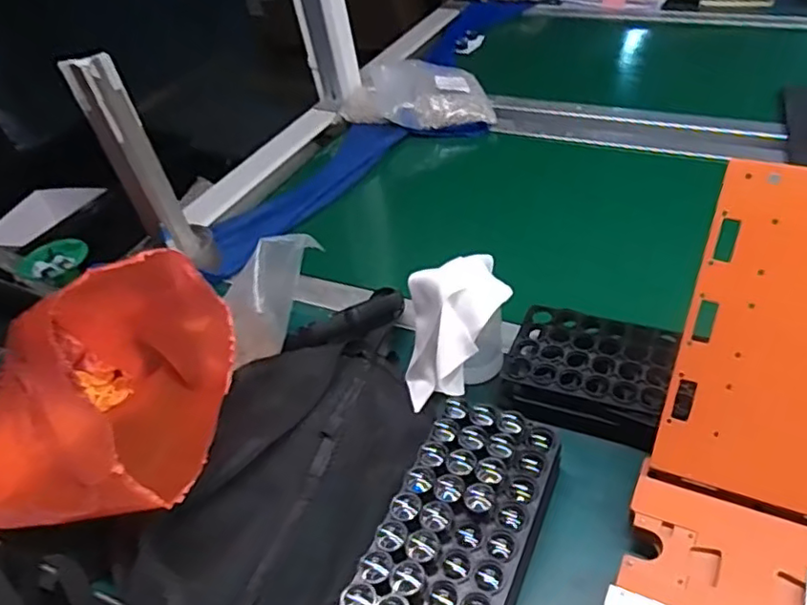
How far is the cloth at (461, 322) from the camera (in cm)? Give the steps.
Endpoints: (460, 256), (457, 396)
True size ≈ 12.8 cm
Apparent size = √((460 − 457)² + (396 − 256)²) = 140 px
Focal length ≈ 600 px
Distance from the camera = focal length × true size / apparent size = 600 × 12.8 / 140 = 54.9 cm
